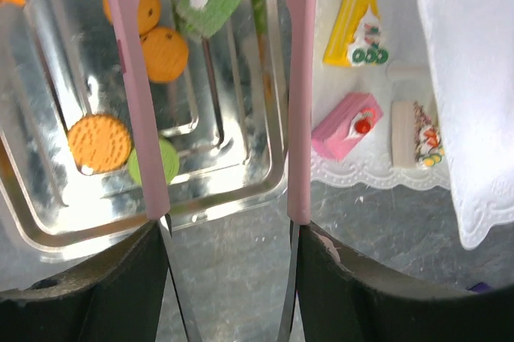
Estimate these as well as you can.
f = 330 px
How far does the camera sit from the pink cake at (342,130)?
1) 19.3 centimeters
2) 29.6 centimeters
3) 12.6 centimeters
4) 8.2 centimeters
2
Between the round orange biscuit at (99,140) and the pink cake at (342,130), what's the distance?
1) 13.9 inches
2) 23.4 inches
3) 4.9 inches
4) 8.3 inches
4
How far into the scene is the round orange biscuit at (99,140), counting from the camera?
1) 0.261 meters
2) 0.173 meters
1
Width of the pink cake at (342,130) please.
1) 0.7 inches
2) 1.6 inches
2
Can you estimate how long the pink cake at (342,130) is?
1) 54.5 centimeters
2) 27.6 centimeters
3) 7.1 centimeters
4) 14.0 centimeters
3
